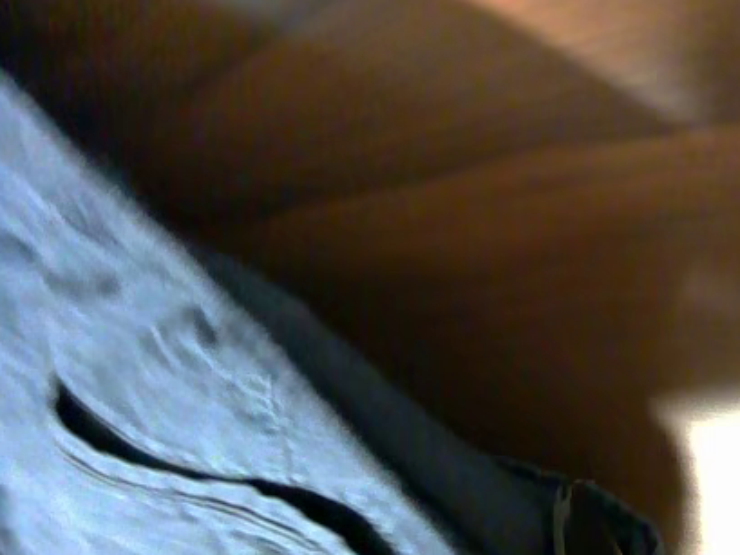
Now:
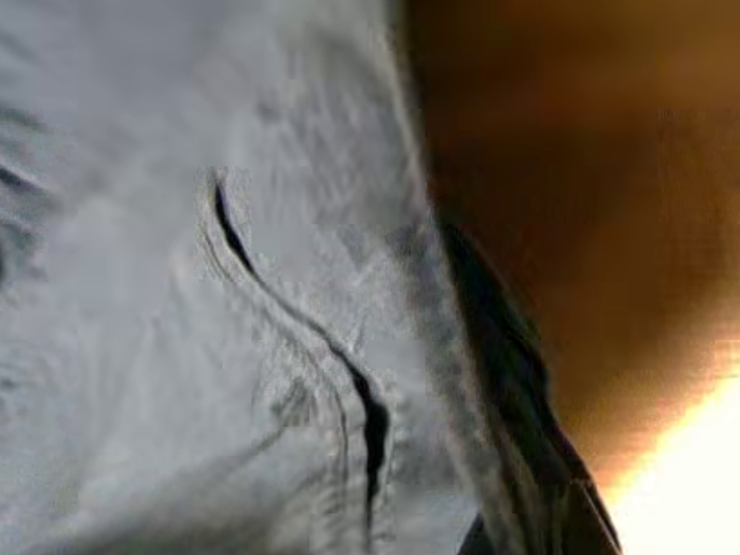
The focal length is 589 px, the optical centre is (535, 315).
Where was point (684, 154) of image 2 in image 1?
[454, 299]
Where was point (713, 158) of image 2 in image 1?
[487, 305]
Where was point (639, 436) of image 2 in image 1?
out of view
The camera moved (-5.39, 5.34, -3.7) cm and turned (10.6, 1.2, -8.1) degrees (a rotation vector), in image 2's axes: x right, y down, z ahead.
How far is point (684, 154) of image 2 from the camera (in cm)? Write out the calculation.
Match in image 1: (454, 299)
Lens distortion: small
Without the rotation = (454, 299) rotated by (-10.6, -1.2, 8.1) degrees = (436, 396)
Disparity in x = 436 - 684 = -248 px
Pixels from centre = 436 - 535 = -99 px
Depth = (focal length × move right - pixels from centre × move ahead) / disparity = (589 × (-5.39) - (-99) × (-3.7)) / (-248) = (-3174.71 - 366.3) / (-248) = -3541.01 / (-248) = 14.3 cm
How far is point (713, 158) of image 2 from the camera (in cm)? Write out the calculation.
Match in image 1: (487, 305)
Lens distortion: small
Without the rotation = (487, 305) rotated by (-10.6, -1.2, 8.1) degrees = (468, 407)
Disparity in y = 407 - 158 = 249 px
Pixels from centre = 407 - 315 = 92 px
Depth = (focal length × move down - pixels from centre × move ahead) / disparity = (589 × 5.34 - 92 × (-3.7)) / 249 = (3145.26 - (-340.4)) / 249 = 3485.66 / 249 = 14.0 cm
